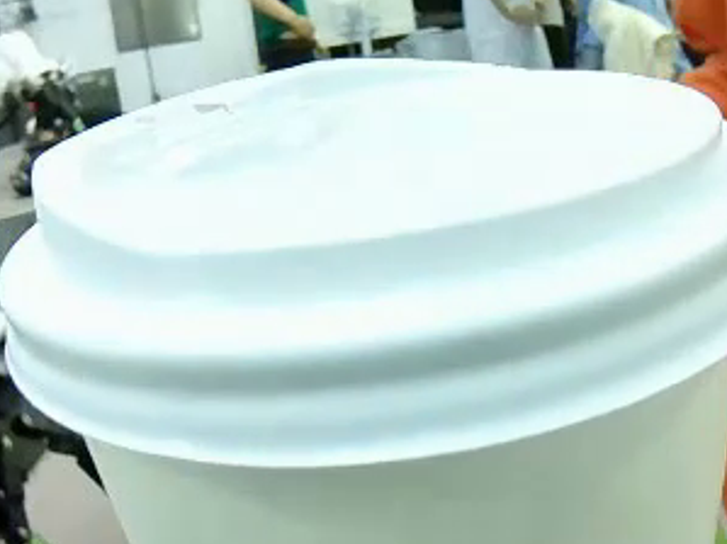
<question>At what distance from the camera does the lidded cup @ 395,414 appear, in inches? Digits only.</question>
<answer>2.7</answer>
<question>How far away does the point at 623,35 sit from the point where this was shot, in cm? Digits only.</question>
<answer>266.0</answer>
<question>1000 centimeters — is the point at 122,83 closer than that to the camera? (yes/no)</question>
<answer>yes</answer>
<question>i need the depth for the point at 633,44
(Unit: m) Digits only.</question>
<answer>2.639</answer>
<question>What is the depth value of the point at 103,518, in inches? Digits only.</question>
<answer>29.1</answer>
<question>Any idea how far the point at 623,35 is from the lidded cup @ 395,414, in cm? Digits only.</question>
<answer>282.3</answer>
